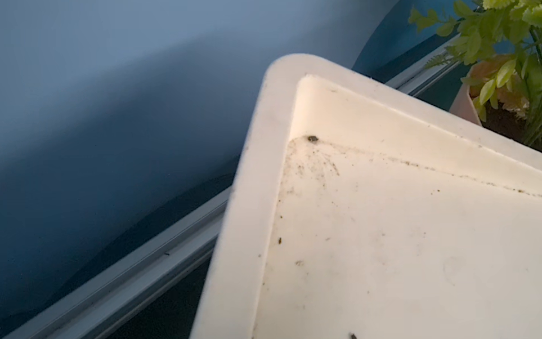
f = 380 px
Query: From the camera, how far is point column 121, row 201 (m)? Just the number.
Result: 0.322
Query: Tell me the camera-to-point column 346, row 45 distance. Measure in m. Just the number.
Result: 0.388
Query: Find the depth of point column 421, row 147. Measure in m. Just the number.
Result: 0.179
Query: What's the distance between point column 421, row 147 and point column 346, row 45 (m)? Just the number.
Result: 0.238
